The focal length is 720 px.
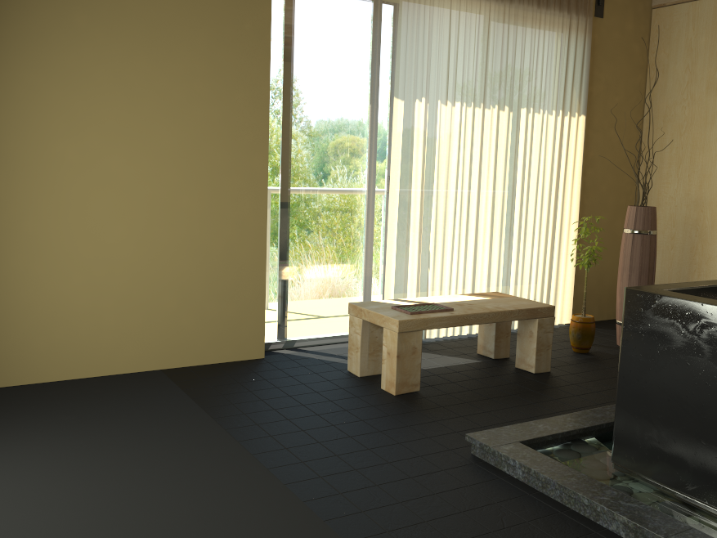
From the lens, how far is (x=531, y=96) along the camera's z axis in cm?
520

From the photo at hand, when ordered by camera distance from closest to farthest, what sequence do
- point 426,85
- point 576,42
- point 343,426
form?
point 343,426
point 426,85
point 576,42

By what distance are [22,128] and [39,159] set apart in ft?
0.55

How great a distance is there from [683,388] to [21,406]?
9.42 ft

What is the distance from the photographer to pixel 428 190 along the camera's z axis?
484cm

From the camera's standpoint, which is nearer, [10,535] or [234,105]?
[10,535]

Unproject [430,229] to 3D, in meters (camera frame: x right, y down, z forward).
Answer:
(0.48, -0.27, 4.89)

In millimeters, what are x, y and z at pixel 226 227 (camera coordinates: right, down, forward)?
(-766, -239, 4182)

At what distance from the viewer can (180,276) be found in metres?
4.08

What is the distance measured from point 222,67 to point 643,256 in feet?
9.87

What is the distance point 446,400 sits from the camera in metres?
3.75

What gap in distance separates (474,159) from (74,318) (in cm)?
277

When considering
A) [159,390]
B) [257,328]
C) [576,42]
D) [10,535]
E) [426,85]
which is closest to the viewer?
[10,535]

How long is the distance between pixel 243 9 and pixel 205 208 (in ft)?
3.75

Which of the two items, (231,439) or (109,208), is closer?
(231,439)

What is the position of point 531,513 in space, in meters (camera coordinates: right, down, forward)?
(0.60, 0.85, 2.55)

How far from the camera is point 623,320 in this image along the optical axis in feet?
9.26

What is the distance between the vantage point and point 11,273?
3.63m

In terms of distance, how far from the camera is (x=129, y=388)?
3.74 m

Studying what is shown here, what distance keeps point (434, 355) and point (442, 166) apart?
126 cm

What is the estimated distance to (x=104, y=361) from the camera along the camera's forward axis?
3934 mm

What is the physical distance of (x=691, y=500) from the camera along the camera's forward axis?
2615mm
